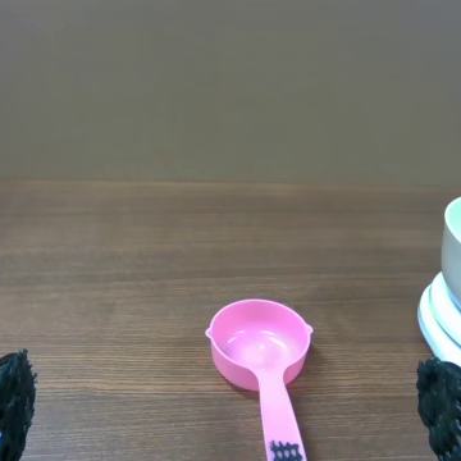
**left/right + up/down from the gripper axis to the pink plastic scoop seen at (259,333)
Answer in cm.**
1.9 cm to the right / 15.3 cm down.

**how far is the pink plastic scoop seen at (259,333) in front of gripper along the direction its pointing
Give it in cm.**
19.9 cm.

